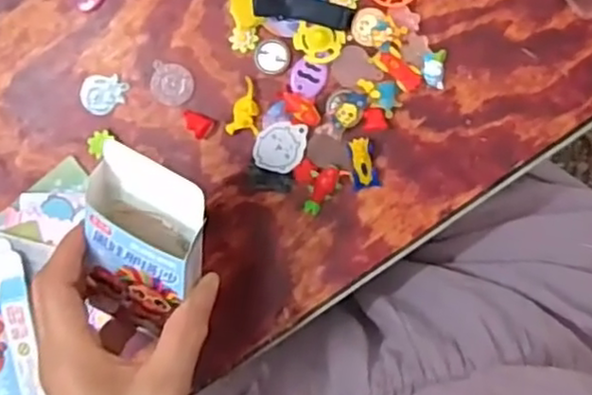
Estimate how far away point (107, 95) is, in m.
0.453
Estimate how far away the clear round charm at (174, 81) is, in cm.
44.9
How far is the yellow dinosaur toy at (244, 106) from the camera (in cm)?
44.3
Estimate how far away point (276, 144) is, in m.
0.440
